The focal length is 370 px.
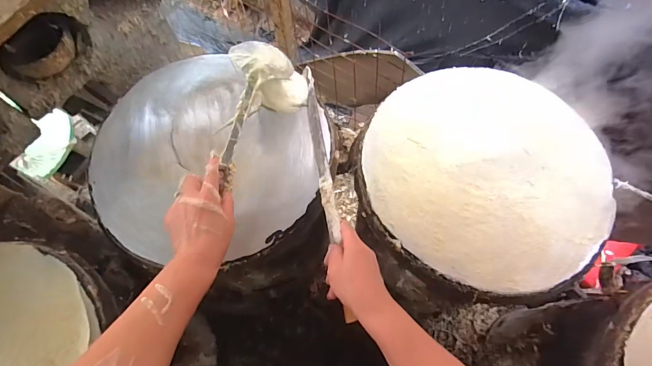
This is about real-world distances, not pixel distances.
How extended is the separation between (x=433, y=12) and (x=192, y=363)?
1.20 metres

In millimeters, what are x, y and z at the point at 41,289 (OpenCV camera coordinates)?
(-383, 144, 499)

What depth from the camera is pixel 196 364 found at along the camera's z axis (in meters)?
0.78

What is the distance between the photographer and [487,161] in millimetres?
563

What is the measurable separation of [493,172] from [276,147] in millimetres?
336

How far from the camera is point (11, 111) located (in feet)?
2.01

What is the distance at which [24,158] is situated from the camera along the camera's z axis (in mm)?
1350

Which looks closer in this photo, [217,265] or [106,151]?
[217,265]

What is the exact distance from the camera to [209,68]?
0.66 metres

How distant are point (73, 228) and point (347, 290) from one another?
705 mm

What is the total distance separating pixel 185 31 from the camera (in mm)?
1782

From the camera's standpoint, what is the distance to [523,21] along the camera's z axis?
3.588 ft

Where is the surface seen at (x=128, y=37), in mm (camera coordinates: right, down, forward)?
(-388, -285, 730)

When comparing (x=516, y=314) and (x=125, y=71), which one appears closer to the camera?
(x=125, y=71)

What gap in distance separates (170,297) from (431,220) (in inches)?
13.92

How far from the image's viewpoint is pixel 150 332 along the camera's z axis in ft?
1.14

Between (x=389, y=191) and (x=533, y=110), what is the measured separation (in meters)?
0.27

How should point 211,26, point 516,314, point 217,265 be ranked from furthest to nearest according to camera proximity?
point 211,26 → point 516,314 → point 217,265

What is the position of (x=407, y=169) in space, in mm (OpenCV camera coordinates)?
(126, -21, 571)

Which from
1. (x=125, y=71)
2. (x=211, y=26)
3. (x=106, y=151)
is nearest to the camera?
(x=106, y=151)

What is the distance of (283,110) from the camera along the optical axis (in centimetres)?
61.1

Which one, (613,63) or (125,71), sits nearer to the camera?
(613,63)

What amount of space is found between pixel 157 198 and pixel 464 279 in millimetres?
452
